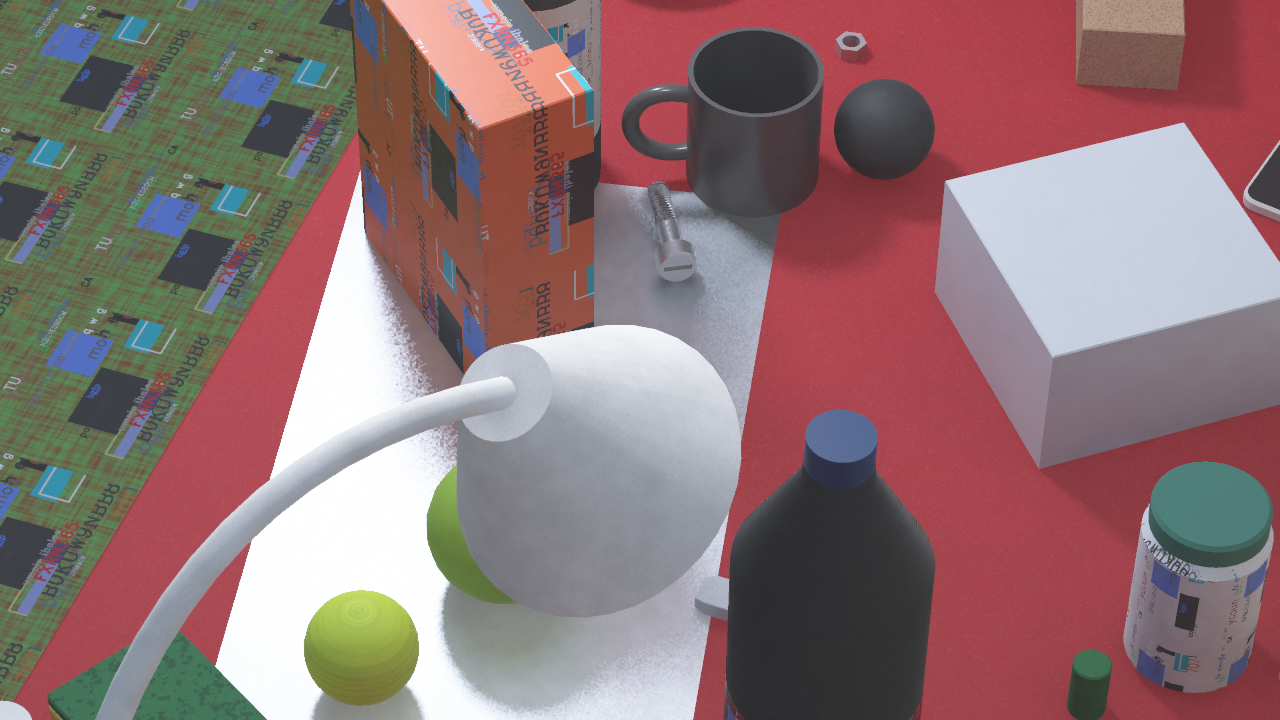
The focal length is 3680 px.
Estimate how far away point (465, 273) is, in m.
1.909
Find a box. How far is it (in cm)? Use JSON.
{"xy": [1111, 293], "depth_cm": 190.0}
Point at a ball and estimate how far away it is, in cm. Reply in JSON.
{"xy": [884, 129], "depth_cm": 204.2}
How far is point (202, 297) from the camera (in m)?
3.255
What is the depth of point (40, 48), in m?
3.486
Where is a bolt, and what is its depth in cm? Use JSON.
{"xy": [672, 247], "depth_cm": 201.1}
